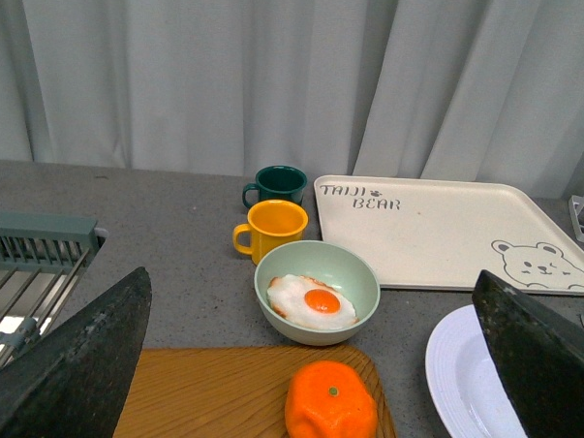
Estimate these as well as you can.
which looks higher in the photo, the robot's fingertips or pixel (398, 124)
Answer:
pixel (398, 124)
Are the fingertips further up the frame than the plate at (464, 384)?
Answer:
yes
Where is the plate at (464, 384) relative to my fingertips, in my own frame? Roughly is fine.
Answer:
right 7 inches, down 10 inches, forward 6 inches
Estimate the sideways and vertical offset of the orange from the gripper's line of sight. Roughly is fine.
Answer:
right 1 inch, down 8 inches
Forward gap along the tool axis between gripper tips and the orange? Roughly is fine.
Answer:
4 inches
